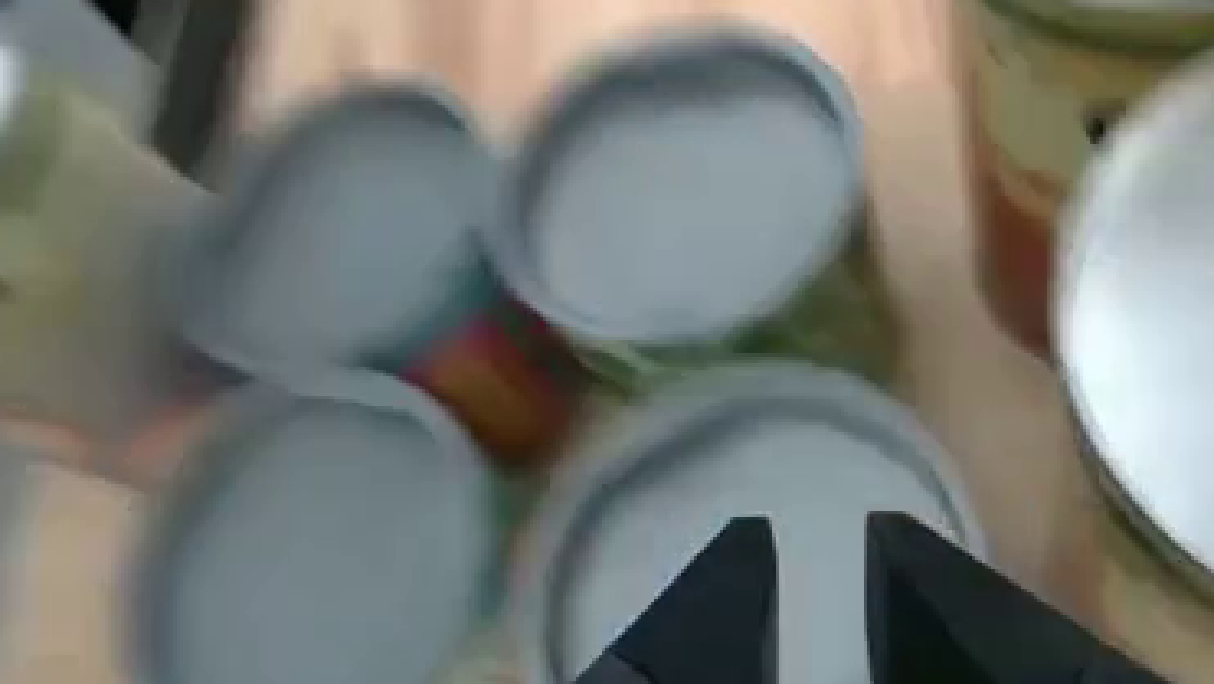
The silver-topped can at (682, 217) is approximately 6.0 cm in width.
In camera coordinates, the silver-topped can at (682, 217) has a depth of 17.0 cm.
